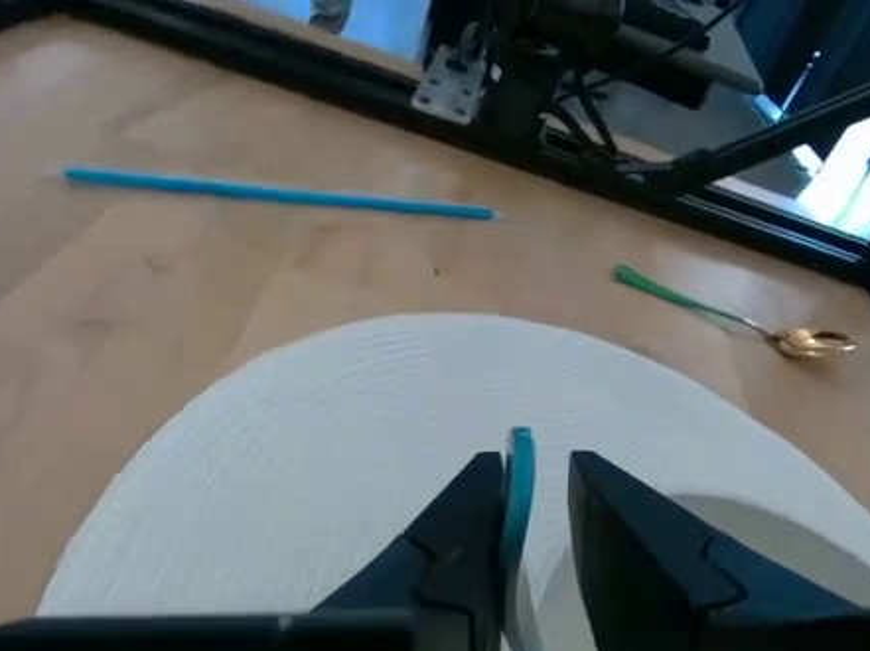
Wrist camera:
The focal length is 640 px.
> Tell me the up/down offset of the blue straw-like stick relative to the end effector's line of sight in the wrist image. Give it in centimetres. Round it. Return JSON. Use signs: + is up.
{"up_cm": 3}
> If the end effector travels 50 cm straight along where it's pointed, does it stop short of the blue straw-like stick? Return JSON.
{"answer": false}
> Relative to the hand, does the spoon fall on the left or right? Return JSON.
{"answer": "right"}
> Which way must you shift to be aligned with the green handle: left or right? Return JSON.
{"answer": "right"}
